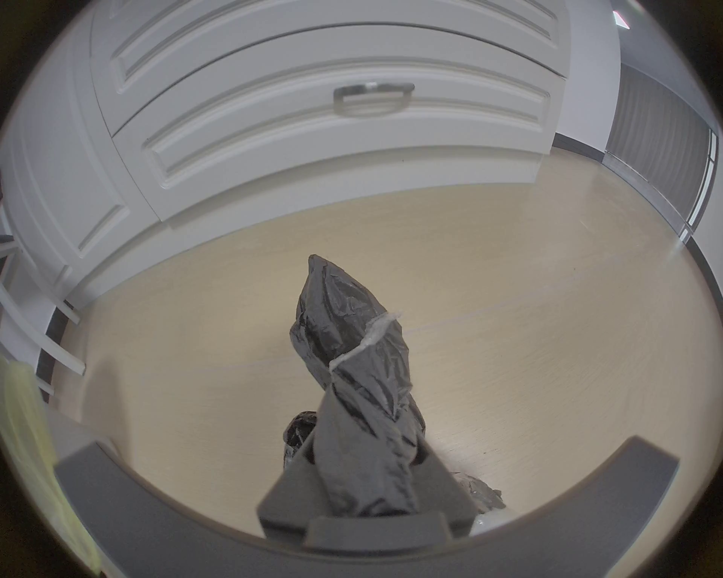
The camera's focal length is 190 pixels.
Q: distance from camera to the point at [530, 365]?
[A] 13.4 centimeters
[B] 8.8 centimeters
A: [A]
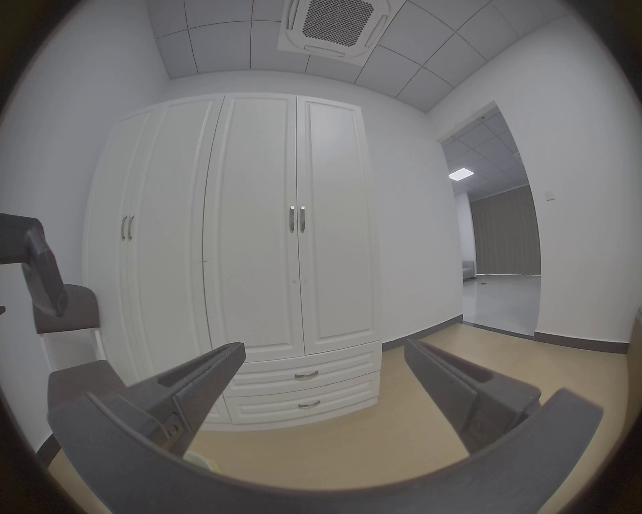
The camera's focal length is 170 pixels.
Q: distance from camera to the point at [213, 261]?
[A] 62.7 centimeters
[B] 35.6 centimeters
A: [A]
